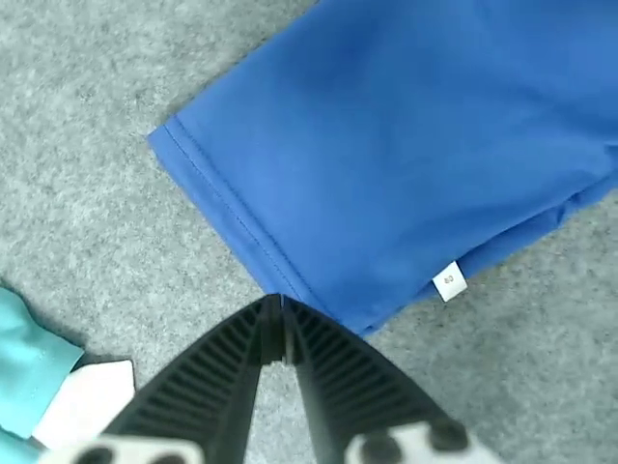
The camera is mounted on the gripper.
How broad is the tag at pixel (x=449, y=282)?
1.5cm
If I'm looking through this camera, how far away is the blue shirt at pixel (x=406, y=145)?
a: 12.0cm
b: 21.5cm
b
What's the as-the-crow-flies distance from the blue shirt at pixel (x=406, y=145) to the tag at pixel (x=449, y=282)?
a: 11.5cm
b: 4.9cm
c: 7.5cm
c
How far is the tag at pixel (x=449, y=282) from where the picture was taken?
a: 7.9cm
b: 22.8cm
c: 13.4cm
b
